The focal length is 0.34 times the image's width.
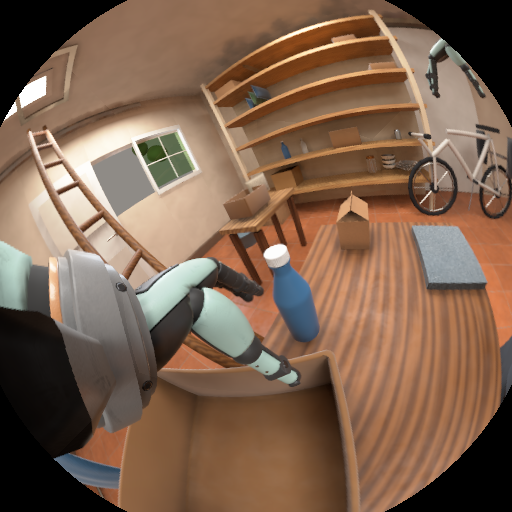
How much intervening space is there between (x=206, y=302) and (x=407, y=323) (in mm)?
389

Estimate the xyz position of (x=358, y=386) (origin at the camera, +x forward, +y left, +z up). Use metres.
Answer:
(0.201, -0.178, -0.226)

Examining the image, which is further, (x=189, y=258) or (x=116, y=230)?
(x=189, y=258)

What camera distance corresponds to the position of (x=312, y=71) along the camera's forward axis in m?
1.238

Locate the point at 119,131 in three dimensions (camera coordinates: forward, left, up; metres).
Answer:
(1.384, 1.867, 1.703)

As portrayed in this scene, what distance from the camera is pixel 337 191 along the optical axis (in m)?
2.316

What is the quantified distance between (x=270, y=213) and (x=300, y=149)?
1728mm

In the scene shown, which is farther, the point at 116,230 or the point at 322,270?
the point at 116,230

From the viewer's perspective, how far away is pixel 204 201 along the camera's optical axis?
268.3 cm

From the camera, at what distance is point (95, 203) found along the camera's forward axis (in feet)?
2.287

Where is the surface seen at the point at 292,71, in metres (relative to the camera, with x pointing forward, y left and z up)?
(1.254, -0.465, 2.352)

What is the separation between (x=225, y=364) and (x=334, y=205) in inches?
94.63

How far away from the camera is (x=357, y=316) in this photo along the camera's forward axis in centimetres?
31.6

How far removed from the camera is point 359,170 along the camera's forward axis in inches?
75.67

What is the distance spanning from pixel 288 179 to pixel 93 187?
2.586 metres

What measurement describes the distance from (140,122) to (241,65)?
1.628 m

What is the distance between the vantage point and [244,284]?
0.147 m

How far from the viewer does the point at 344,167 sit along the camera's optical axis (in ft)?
6.621

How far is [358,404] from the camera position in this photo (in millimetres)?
174

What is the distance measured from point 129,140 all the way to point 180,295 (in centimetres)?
277.4

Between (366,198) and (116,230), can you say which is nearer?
(116,230)

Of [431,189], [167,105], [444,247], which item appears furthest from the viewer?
[167,105]

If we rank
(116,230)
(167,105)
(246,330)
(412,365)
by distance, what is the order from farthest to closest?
(167,105) > (116,230) > (412,365) > (246,330)
